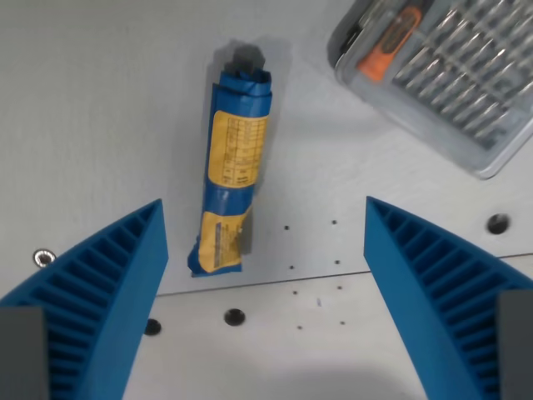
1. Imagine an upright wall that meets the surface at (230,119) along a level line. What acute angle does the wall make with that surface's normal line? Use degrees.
21 degrees
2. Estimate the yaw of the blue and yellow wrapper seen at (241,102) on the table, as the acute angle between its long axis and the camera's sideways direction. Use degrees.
80 degrees
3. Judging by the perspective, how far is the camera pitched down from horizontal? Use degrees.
63 degrees
